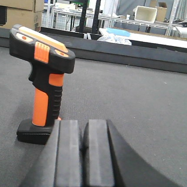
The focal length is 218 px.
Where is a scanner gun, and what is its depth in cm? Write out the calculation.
Location: (44, 84)
Endpoints: (42, 33), (42, 143)
Size in the image = 143 − 33 = 110 px
True size ≈ 18.2 cm
Distance from the camera = focal length × true size / size in the image = 218 × 18.2 / 110 = 36.1 cm
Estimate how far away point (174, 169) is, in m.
0.361
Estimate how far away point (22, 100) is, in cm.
50.5
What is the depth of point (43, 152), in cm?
9.0
